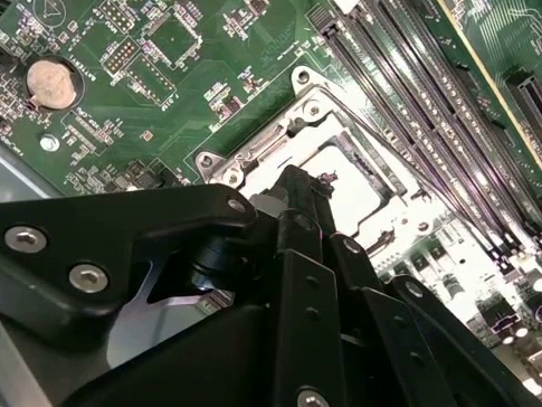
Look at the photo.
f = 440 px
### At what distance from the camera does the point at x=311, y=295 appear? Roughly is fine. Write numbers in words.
Eighty-eight millimetres

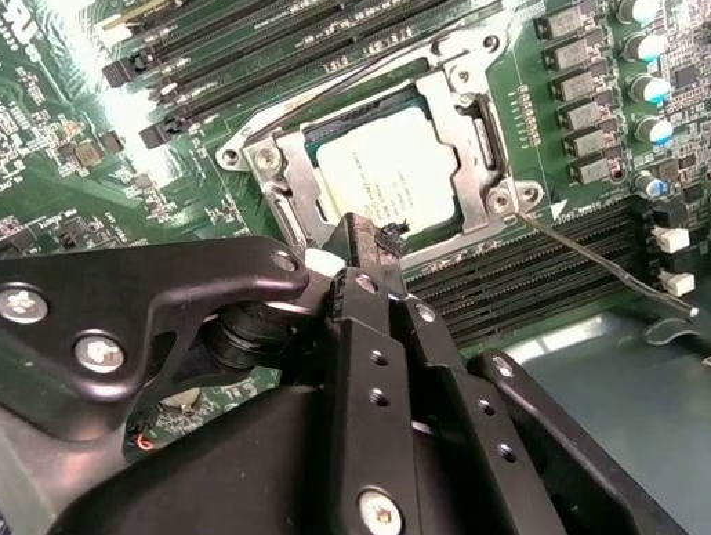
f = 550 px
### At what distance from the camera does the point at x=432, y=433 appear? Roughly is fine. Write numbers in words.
Ninety-five millimetres

